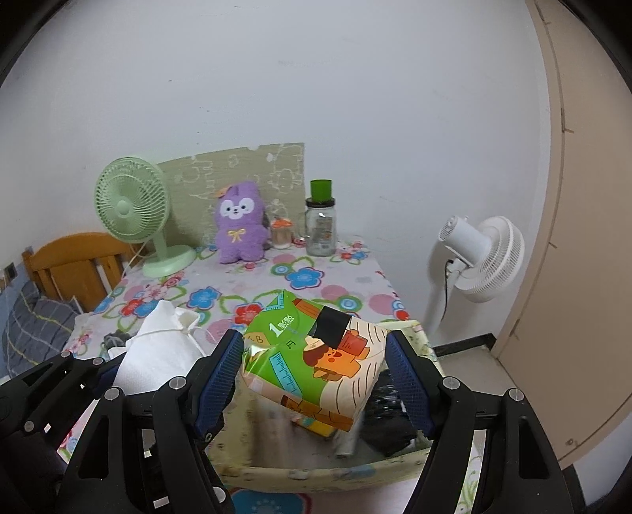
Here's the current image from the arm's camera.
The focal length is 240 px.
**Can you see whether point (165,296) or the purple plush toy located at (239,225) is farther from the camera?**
the purple plush toy located at (239,225)

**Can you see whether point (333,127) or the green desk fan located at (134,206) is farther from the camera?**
point (333,127)

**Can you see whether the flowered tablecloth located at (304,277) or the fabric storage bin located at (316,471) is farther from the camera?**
the flowered tablecloth

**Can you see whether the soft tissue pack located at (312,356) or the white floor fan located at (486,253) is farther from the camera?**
the white floor fan

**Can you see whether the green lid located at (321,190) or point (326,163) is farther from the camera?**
point (326,163)

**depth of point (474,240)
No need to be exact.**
0.59m

